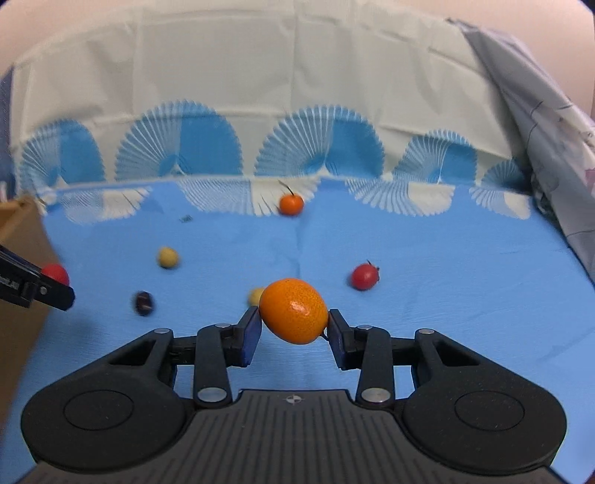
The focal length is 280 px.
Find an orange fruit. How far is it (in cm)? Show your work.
Location: (294, 311)
Endpoints: (267, 286), (320, 335)
Apparent size = √((320 - 267)² + (335 - 286)²) = 72 px
Actual size ≈ 3.6 cm
Depth = focal length × actual size / apparent size = 280 × 3.6 / 72 = 14.0 cm
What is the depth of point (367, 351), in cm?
8.1
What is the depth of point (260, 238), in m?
0.381
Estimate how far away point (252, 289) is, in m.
0.307
